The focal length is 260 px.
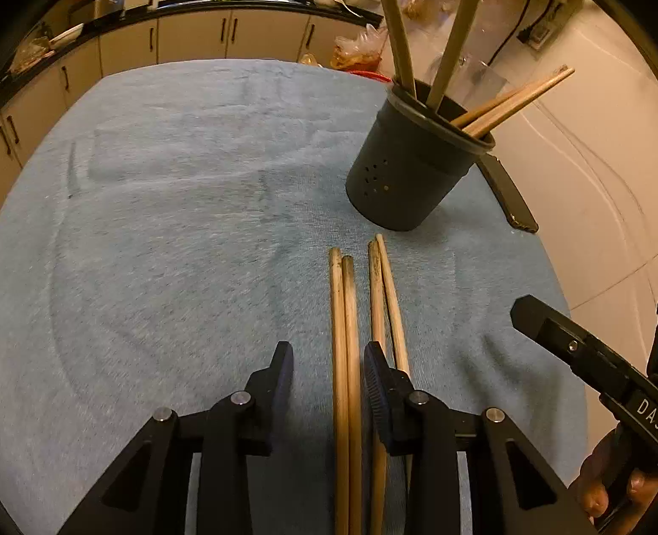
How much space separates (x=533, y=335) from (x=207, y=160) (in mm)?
241

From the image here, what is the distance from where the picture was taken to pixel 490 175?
310 mm

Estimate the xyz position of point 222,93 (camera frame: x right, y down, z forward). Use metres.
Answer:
(-0.121, -0.205, 0.235)

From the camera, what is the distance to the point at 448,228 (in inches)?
8.63

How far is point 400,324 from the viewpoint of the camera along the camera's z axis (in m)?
0.151

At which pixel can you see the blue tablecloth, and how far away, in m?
(178, 246), 0.138 m

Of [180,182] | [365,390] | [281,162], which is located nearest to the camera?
[365,390]

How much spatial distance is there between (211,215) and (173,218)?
0.026 metres

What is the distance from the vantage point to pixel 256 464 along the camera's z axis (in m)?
0.095

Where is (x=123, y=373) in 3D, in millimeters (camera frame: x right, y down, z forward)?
(-106, 53, 94)

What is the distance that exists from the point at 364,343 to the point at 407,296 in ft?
0.156

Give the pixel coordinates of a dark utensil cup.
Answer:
(411, 178)

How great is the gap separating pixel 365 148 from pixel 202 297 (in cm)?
14.0

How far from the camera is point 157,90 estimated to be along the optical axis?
217 mm

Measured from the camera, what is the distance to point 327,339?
13.8 centimetres

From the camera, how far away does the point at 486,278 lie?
8.08 inches

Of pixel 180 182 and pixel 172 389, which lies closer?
pixel 172 389

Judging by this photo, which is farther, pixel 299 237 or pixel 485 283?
pixel 485 283

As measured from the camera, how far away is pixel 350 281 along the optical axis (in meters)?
0.156
